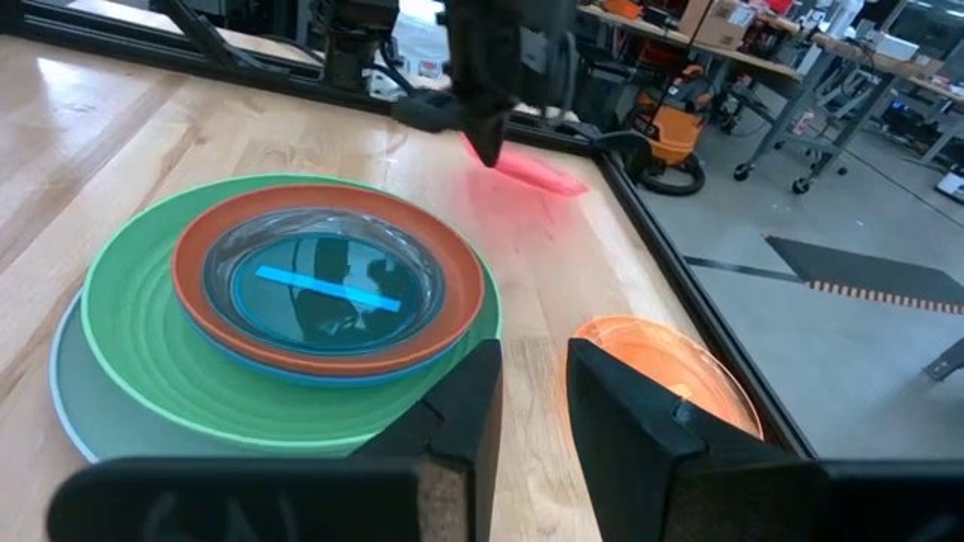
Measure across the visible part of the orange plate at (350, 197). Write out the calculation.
True size ≈ 18.7 cm
Opposite edges: (173, 280), (482, 280)
Size in pixels = 482 − 173 = 309 px
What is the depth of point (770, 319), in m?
2.148
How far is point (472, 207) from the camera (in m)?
0.518
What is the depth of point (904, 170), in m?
4.641
